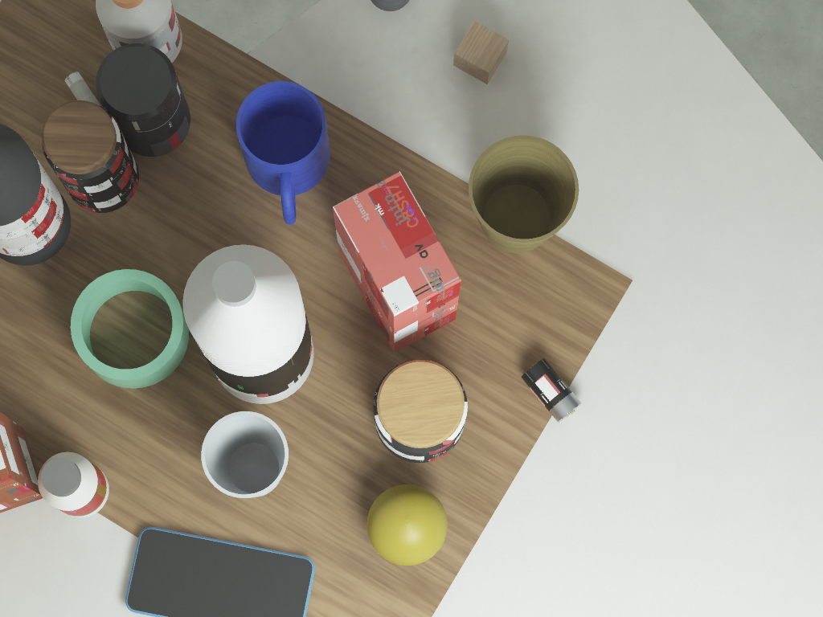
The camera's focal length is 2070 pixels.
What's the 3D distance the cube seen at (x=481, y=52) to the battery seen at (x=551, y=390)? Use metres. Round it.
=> ~0.3m
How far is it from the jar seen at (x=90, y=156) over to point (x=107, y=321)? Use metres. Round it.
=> ~0.2m
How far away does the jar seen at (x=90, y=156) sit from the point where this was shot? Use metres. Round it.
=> ~1.6m
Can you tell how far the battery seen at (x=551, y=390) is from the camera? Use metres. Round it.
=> ~1.7m
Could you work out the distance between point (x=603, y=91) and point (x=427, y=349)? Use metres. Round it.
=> ~0.3m
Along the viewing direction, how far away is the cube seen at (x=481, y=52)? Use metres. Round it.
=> ~1.8m
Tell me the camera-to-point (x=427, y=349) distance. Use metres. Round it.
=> ~1.8m
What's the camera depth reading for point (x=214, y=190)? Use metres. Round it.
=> ~1.8m
